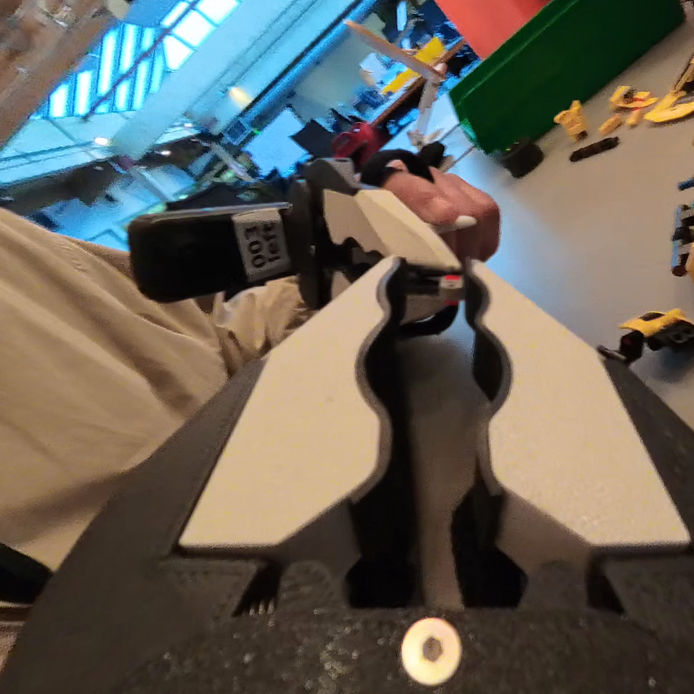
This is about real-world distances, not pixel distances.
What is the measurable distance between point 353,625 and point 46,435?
311 millimetres

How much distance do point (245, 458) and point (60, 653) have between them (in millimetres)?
29

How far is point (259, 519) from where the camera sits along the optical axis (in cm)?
7.2

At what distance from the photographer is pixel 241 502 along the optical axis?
0.075 metres

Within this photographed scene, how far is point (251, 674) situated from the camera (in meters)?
0.053

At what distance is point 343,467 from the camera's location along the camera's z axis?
0.250 ft

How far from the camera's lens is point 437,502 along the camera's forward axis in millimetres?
265

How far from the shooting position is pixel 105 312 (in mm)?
393

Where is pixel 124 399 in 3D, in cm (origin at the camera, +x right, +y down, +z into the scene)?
(-13.6, 3.2, 35.1)

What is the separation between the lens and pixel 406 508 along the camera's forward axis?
273mm

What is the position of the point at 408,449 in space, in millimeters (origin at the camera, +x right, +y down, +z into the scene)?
(44, 66, 321)

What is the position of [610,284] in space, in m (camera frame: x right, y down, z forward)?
(0.164, -0.038, 0.275)

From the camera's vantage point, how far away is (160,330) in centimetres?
41.2

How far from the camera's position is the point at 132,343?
15.66 inches
